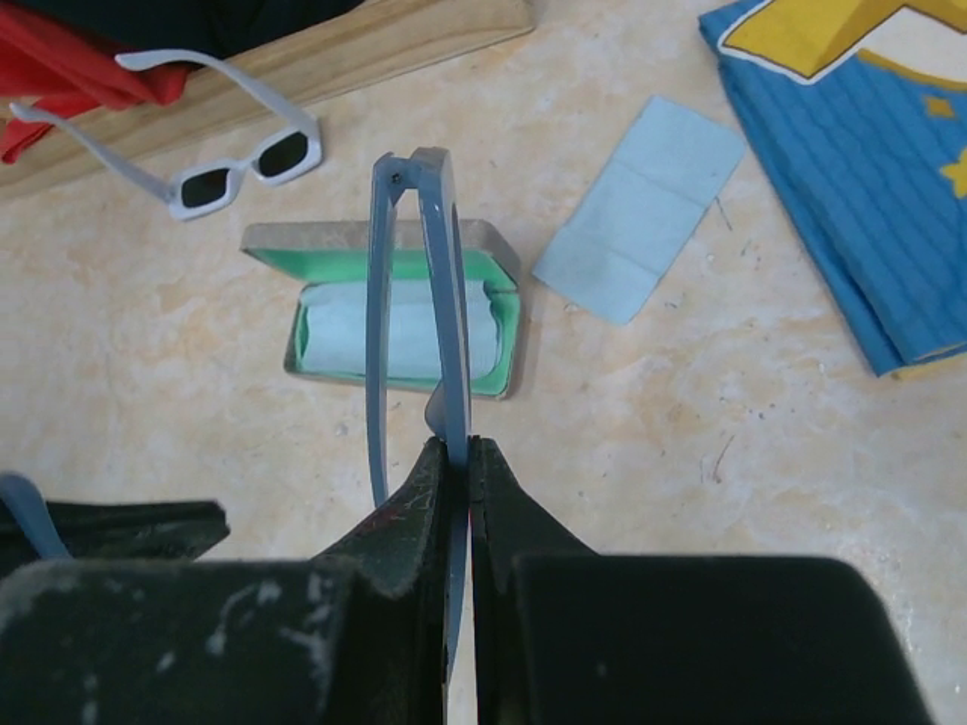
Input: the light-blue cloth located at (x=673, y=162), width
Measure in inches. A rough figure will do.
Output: 3 inches.
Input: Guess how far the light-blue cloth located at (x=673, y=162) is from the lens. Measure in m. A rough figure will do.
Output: 0.36 meters.
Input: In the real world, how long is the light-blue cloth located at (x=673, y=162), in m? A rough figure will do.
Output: 0.14 meters.
